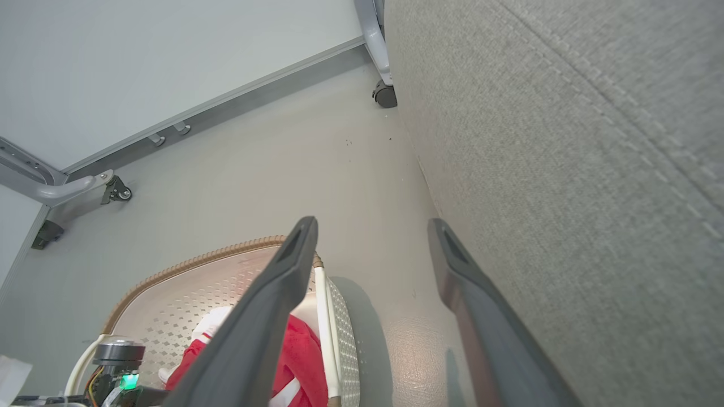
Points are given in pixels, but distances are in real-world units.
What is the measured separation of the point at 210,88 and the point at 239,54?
4.69 inches

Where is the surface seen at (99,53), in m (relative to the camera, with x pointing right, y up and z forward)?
(-0.565, 0.323, 0.568)

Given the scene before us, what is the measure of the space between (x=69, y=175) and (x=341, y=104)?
0.838 metres

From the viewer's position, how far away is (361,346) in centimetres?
37.7

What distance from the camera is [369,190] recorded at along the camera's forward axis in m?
0.511

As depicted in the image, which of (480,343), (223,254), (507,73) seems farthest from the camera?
(223,254)

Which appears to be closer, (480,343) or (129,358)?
(480,343)

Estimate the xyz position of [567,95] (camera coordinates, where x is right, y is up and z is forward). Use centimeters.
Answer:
(8.2, 4.3, 10.8)

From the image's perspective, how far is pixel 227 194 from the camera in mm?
614

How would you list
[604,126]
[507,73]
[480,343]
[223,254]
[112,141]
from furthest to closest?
[112,141] > [223,254] > [507,73] > [604,126] > [480,343]

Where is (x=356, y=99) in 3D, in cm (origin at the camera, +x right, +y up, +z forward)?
(-1.1, 24.6, 65.9)

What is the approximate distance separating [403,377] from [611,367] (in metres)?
0.299

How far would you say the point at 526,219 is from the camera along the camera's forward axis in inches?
4.99

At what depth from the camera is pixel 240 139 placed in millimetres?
709

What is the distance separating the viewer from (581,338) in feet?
0.349

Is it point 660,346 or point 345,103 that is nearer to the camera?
point 660,346

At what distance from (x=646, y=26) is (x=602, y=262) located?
87mm

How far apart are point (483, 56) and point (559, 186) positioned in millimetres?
85

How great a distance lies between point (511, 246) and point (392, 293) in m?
0.284

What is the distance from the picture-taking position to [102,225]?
695 mm

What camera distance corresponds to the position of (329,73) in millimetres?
749

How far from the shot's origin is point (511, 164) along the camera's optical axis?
13.3 cm
